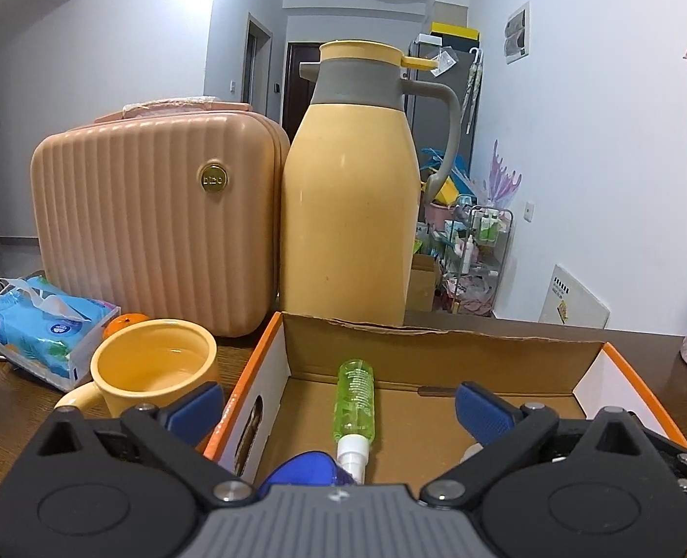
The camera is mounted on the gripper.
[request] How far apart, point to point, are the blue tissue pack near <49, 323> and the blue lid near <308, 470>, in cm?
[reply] Roughly 27.2 centimeters
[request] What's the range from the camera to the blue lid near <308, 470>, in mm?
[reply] Roughly 187 millimeters
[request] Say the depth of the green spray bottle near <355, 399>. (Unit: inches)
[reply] Roughly 10.6 inches
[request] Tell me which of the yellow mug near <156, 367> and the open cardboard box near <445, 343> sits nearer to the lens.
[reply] The yellow mug
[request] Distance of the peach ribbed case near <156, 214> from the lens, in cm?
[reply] Roughly 31.3 centimeters
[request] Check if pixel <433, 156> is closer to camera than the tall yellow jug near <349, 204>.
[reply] No
